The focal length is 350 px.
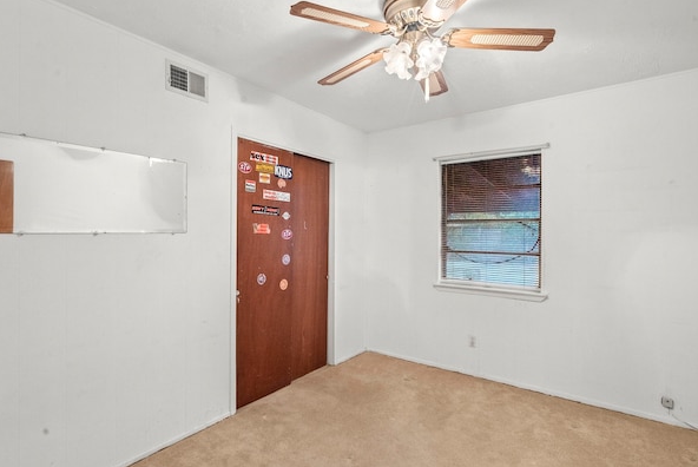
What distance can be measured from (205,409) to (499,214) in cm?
308

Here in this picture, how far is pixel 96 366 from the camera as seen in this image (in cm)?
201

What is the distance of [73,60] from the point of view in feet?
6.30

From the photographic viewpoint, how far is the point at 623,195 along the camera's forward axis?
2935 millimetres

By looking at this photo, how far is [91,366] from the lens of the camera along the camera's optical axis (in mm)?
1995

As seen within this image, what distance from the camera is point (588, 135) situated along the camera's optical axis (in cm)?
305

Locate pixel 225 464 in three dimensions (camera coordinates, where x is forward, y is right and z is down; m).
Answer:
(2.17, -0.76, 1.41)

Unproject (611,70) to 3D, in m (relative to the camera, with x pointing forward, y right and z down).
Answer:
(2.67, 1.95, -1.22)

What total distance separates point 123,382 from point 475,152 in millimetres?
3478

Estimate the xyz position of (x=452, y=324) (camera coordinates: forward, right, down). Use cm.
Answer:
(373, 107, 95)

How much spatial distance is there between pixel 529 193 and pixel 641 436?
202cm

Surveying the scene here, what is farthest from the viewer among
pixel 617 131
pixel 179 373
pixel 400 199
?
pixel 400 199

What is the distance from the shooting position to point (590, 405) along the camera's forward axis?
3.03 meters

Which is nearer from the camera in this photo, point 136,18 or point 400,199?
point 136,18

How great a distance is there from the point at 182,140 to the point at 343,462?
2361mm

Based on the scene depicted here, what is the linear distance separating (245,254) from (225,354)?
31.2 inches

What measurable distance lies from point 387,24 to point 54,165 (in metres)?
1.87

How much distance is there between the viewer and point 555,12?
1948 mm

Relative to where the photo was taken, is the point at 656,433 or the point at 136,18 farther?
the point at 656,433

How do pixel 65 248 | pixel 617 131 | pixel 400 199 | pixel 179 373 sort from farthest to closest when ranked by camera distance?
pixel 400 199
pixel 617 131
pixel 179 373
pixel 65 248

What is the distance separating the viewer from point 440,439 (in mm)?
2477

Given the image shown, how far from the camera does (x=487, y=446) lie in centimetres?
241

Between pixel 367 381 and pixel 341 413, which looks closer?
pixel 341 413
